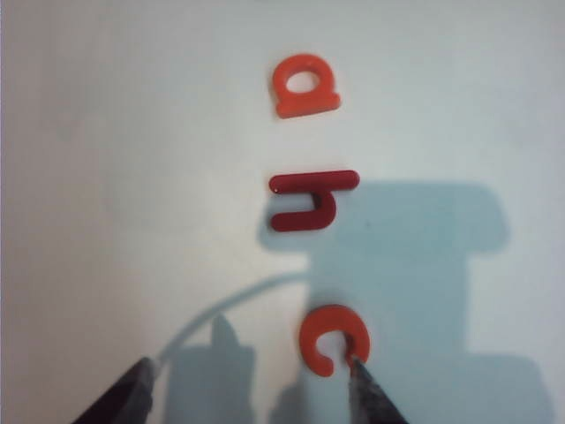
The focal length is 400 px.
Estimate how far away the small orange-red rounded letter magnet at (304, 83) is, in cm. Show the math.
True size ≈ 2.2 cm
Edges: (274, 89), (334, 79)
Size in pixels = √((334 − 274)² + (89 − 79)²) = 61 px
Distance from the camera = focal length × true size / size in pixels = 400 × 2.2 / 61 = 14.4 cm
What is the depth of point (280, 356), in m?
0.142
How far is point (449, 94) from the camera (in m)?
0.143
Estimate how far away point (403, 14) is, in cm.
14.7
